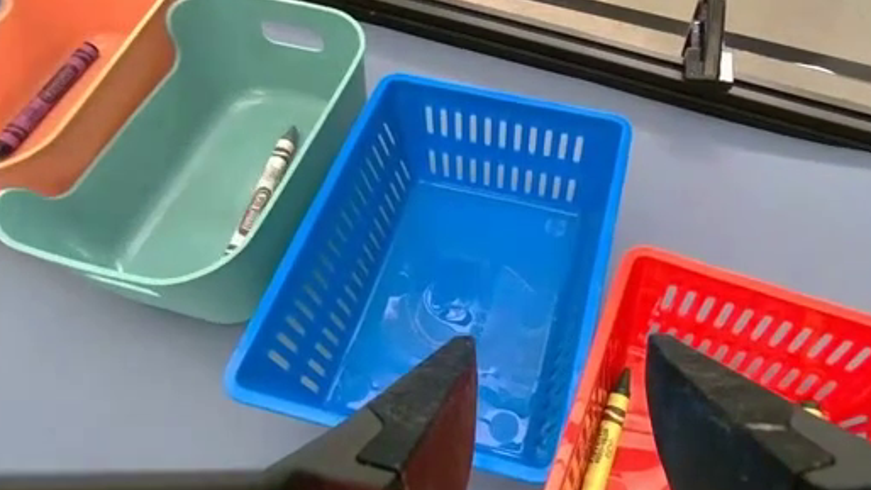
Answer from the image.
Would a rightward motion of the gripper carry it away from the blue basket at 451,245?

Yes

are my fingertips right of the orange tray at 70,5?

Yes

which direction in depth does the green tray at 266,75 travel to get to the red basket at 827,355: farther from the camera or closer to it?

Closer

